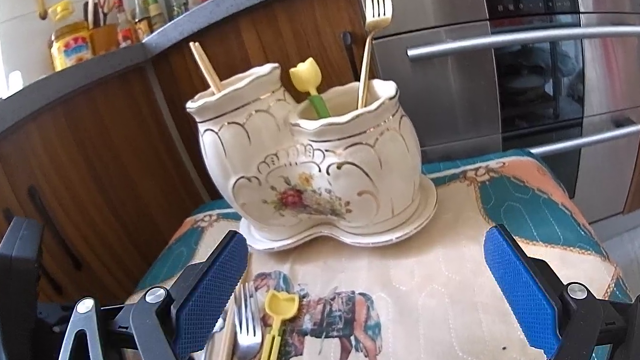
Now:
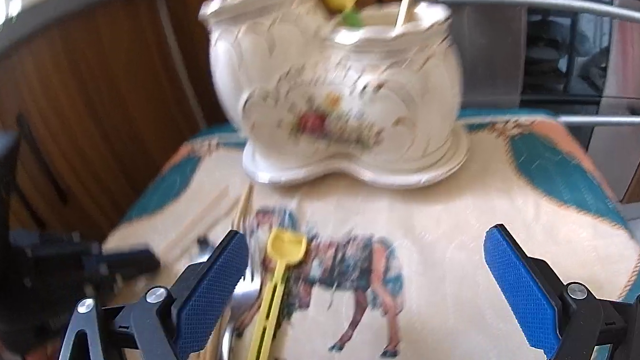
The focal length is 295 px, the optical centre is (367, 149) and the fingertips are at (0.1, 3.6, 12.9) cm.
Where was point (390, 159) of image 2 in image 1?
[362, 224]
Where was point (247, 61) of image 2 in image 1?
[230, 152]
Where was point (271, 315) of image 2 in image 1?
out of view
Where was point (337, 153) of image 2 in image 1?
[319, 221]
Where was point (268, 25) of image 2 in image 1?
[245, 116]
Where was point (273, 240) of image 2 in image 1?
[270, 299]
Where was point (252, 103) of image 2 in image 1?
[239, 186]
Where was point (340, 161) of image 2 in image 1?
[322, 227]
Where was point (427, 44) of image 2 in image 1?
[380, 119]
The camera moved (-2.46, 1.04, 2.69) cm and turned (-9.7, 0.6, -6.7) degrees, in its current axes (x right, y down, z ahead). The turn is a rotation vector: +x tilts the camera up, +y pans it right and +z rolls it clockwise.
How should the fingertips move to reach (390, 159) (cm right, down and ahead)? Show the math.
Same point in image 1: (362, 224)
Lens distortion: small
With the camera's turn undone = (362, 224) rotated by (9.7, -0.6, 6.7) degrees = (353, 171)
Disparity in x = 353 - 390 = -37 px
Pixels from centre = 353 - 367 = -14 px
Depth = (focal length * move right - pixels from centre * move ahead) / disparity = (295 * (-2.46) - (-14) * 2.69) / (-37) = (-725.7 - (-37.66)) / (-37) = -688.04 / (-37) = 18.6 cm
Right of the camera = (x - centre x) * depth / focal length = (390 - 367) * 18.6 / 295 = 1.5 cm
Down from the camera = (y - centre y) * depth / focal length = (159 - 149) * 18.6 / 295 = 0.6 cm
Offset = (right, down, depth) - fingertips = (1.5, 0.6, 18.6) - (0.1, 3.6, 12.9) = (1.4, -3.0, 5.7) cm
Is that point where the fingertips would close? no
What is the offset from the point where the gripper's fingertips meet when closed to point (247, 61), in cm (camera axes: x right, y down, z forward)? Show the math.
Same point in image 1: (230, 152)
Lens distortion: too large to triangulate
Estimated depth ≈ 16.2 cm
Right of the camera ≈ -7.3 cm
Down from the camera ≈ -5.3 cm
Offset = (right, down, depth) - fingertips = (-7.3, -5.3, 16.2) - (0.1, 3.6, 12.9) = (-7.4, -8.9, 3.3) cm
Is that point where the fingertips would close? no
